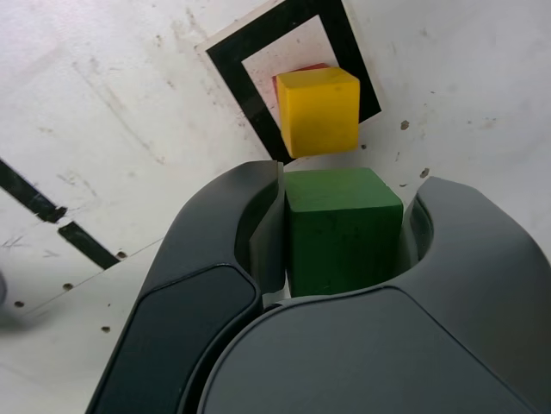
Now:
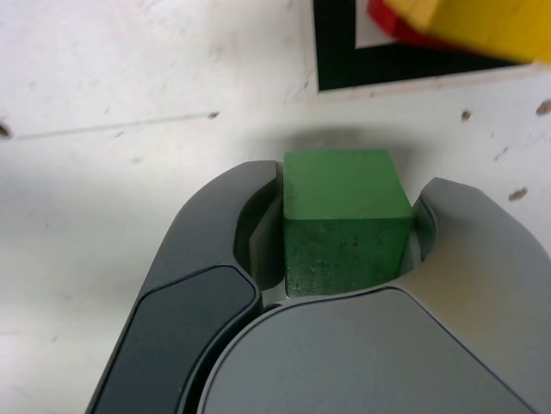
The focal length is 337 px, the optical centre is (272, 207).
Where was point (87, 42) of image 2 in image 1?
[163, 185]
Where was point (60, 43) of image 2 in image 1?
[151, 191]
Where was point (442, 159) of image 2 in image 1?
[366, 166]
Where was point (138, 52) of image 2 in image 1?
[188, 180]
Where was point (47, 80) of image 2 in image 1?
[148, 210]
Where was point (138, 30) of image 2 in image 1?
[185, 170]
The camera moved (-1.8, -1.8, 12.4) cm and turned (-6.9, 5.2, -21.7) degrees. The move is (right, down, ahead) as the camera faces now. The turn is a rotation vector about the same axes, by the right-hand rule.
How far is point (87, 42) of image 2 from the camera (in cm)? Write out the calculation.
In image 1: (163, 185)
Lens distortion: small
Corrected for the turn = (163, 185) rotated by (6.9, -5.2, 21.7) degrees = (151, 96)
Disparity in x = 151 − 87 = 64 px
Pixels from centre = 151 − 272 = -121 px
Depth = (focal length × move right − pixels from centre × move ahead) / disparity = (337 × (-1.8) − (-121) × 12.4) / 64 = (-606.6 − (-1500.4)) / 64 = 893.8 / 64 = 14.0 cm
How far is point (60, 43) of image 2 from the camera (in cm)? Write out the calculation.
In image 1: (151, 191)
Lens distortion: small
Corrected for the turn = (151, 191) rotated by (6.9, -5.2, 21.7) degrees = (136, 97)
Disparity in x = 136 − 60 = 76 px
Pixels from centre = 136 − 272 = -136 px
Depth = (focal length × move right − pixels from centre × move ahead) / disparity = (337 × (-1.8) − (-136) × 12.4) / 76 = (-606.6 − (-1686.4)) / 76 = 1079.8 / 76 = 14.2 cm
